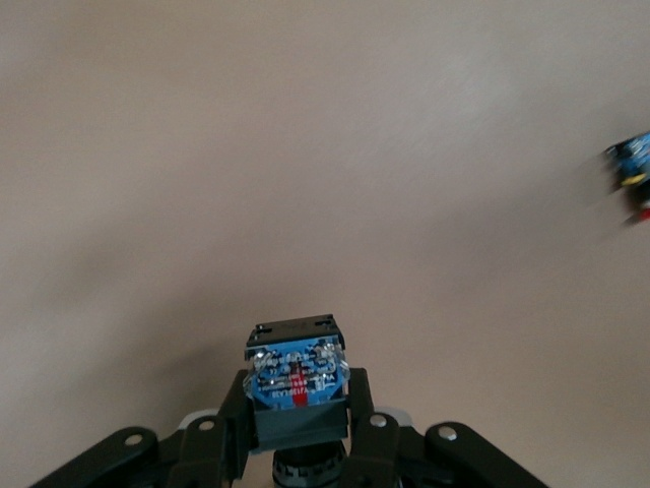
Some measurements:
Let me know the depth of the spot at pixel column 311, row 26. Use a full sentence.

The range from the camera to the spot at pixel column 311, row 26 is 35.8 cm.

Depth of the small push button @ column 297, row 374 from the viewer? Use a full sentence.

The estimated depth of the small push button @ column 297, row 374 from the camera is 13.3 cm.

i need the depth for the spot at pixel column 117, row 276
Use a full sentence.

The image puts the spot at pixel column 117, row 276 at a depth of 37.4 cm.

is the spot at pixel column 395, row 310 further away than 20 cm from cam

Yes.

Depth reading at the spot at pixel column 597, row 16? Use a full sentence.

Measured from the camera, the spot at pixel column 597, row 16 is 36.4 cm away.

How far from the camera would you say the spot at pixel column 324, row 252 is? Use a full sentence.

The spot at pixel column 324, row 252 appears at a camera distance of 37.9 cm.

